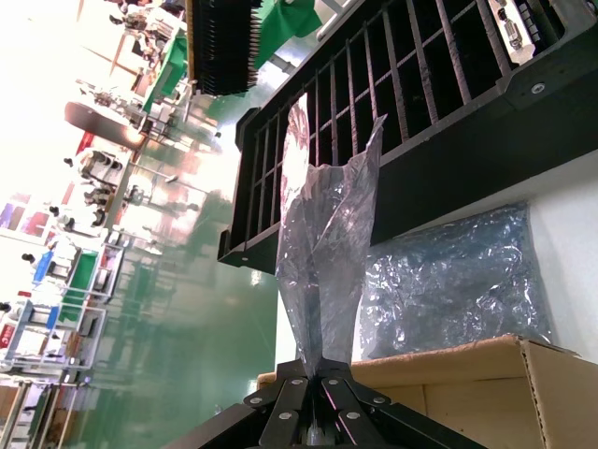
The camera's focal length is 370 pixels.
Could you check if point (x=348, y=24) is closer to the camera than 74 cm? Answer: yes
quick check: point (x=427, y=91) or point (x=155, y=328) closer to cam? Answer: point (x=427, y=91)
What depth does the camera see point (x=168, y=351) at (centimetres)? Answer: 367.2
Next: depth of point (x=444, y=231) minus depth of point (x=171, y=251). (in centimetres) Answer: -411.5
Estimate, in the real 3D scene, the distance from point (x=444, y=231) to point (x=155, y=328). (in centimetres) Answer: 431.0
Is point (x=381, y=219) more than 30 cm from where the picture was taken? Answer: yes
